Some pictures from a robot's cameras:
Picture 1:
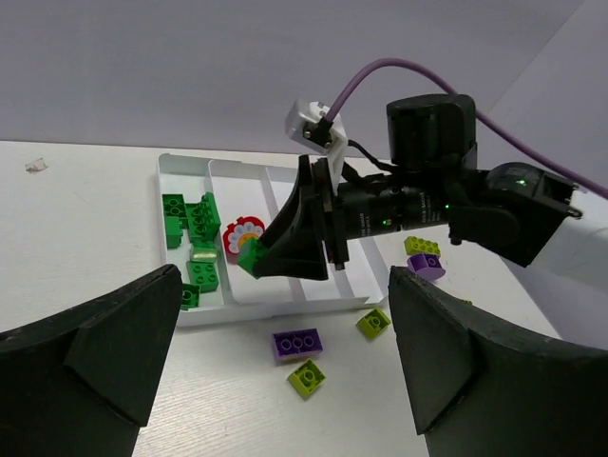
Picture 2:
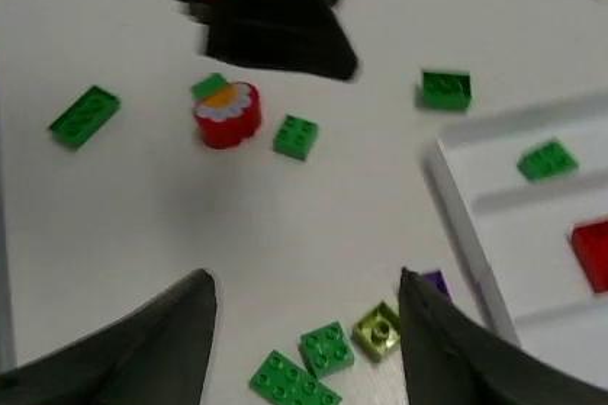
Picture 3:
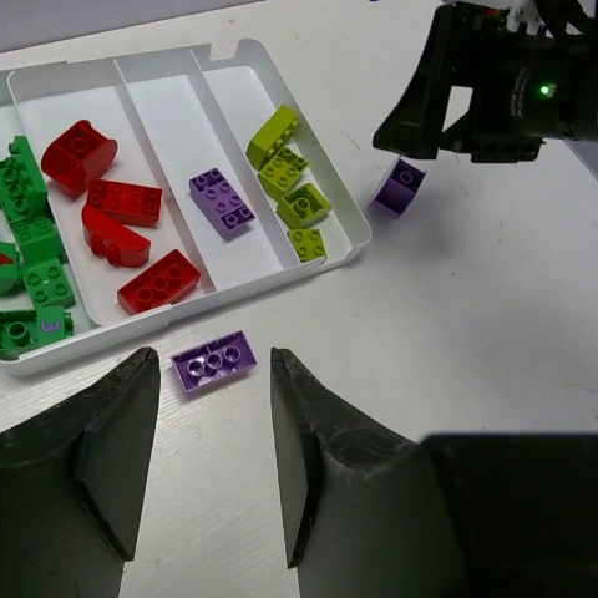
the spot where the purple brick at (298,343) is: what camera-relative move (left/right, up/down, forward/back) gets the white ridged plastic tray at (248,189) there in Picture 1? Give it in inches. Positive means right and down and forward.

(3.4, 8.5, -6.2)

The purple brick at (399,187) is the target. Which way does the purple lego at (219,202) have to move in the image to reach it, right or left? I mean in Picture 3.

right

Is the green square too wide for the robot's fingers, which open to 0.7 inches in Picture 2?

Yes.

